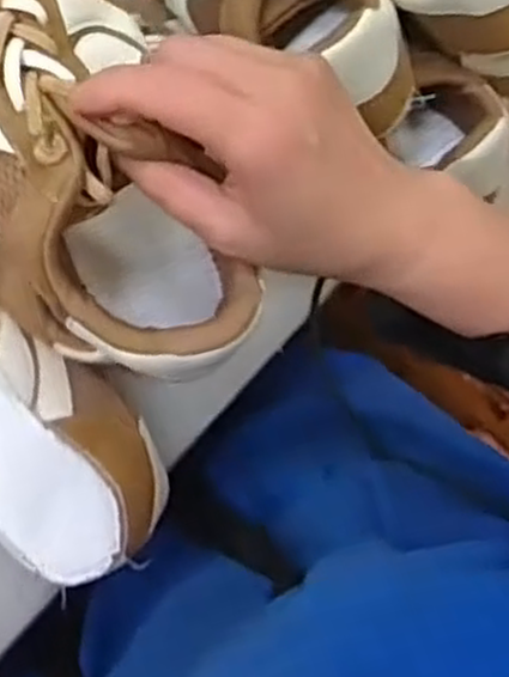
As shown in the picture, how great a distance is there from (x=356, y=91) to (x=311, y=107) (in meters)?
0.162

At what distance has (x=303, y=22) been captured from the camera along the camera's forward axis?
52.8 cm

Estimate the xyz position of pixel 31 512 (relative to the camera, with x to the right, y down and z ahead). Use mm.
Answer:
(-110, 85, 471)

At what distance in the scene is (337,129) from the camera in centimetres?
31.0

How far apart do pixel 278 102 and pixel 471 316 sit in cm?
11.3

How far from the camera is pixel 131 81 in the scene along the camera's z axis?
0.295 m

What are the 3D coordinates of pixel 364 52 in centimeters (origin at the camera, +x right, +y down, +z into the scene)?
(5.5, -14.1, 45.4)

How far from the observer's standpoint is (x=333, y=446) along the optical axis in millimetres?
555

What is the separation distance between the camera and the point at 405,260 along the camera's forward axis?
34.1cm

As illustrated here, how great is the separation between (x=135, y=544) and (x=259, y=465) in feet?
0.380

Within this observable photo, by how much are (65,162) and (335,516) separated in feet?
0.887

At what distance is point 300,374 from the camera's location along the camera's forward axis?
55.3 cm

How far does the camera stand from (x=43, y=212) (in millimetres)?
311

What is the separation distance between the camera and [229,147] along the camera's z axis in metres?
0.290

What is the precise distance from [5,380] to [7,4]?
0.753ft

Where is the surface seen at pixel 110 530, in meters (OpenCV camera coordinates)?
(-0.068, 0.089, 0.454)

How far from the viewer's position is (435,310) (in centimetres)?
35.3
